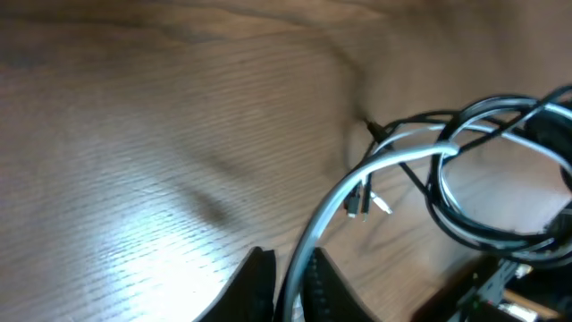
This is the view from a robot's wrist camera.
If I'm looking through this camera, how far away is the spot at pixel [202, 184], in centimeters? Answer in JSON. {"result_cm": 20.8}
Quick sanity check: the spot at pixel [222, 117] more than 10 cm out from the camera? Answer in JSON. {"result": true}
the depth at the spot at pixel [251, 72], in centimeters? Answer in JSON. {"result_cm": 21.2}
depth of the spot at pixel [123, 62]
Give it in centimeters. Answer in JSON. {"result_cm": 17.0}
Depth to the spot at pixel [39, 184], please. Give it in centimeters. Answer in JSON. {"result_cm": 15.9}
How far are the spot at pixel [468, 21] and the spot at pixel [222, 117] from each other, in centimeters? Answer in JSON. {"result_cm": 32.8}
